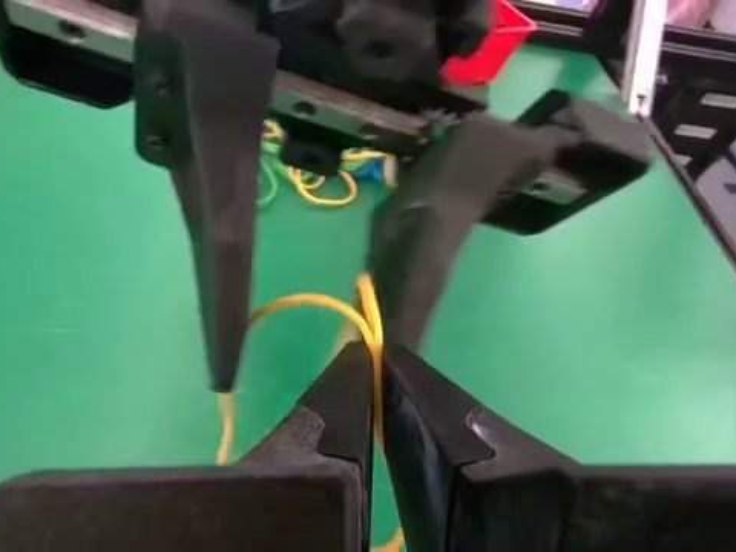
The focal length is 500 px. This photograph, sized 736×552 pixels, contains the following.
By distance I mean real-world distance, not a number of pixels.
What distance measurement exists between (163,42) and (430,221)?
0.073 m

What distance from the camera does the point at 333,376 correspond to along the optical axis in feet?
0.282

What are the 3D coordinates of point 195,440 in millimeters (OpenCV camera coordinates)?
(-77, 73, 214)

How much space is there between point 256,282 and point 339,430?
0.717 feet

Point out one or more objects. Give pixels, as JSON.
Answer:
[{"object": "yellow rubber band", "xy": [302, 307]}]

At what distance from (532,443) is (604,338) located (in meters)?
0.269

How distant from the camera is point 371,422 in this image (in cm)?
7.5

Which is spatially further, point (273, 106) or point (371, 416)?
point (273, 106)

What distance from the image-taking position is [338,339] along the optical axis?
26.4cm

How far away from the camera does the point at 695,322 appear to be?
330mm

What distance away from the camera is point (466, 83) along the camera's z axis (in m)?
0.466

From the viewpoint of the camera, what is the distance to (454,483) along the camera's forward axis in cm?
5.9

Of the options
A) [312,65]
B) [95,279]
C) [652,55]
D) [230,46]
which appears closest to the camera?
[230,46]

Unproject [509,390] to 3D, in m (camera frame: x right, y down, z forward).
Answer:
(0.074, 0.060, 0.268)

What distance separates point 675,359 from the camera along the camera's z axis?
306 millimetres

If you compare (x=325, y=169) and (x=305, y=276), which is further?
(x=305, y=276)

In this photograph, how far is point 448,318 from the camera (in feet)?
0.949

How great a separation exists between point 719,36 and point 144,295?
71.1 cm
